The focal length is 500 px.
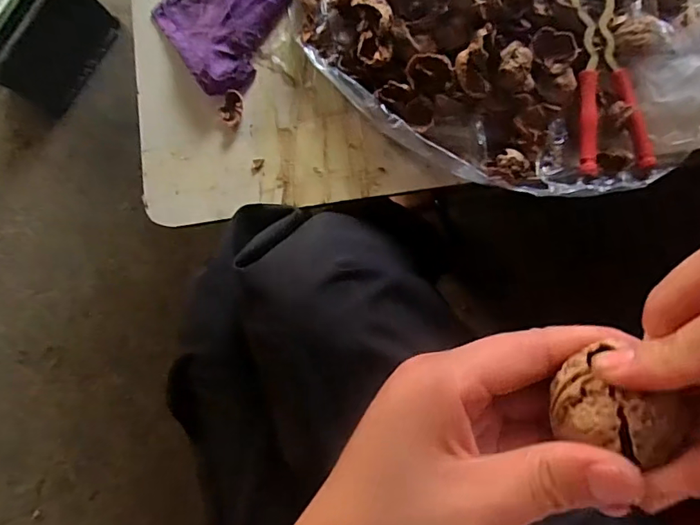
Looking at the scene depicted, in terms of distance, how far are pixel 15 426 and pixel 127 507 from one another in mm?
257

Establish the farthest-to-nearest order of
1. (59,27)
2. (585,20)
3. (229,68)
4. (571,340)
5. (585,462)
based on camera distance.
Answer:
(59,27)
(229,68)
(585,20)
(571,340)
(585,462)

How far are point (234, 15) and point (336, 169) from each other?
0.531 feet

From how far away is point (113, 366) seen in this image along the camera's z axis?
3.069 ft

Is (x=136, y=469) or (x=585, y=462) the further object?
(x=136, y=469)

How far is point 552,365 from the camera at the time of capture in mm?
182

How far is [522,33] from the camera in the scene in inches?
15.08

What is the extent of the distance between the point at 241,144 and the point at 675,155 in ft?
1.170

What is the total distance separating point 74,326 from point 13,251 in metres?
0.181

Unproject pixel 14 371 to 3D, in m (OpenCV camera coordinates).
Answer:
(-0.627, 0.204, 0.929)

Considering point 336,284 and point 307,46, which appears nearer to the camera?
point 336,284

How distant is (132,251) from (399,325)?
0.718m

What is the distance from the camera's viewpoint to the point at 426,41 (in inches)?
15.25

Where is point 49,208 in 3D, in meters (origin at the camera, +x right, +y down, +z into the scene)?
(-0.566, -0.101, 0.936)

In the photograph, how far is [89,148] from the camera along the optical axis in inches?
37.22

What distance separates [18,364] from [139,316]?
24.9 cm

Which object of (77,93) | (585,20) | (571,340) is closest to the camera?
(571,340)

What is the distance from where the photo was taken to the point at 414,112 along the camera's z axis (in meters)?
0.394

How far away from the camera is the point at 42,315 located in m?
0.944

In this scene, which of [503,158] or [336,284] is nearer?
[336,284]

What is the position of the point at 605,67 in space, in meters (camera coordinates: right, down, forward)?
(0.202, -0.155, 0.394)

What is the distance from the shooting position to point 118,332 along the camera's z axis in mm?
918

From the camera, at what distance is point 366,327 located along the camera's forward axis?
34.0cm
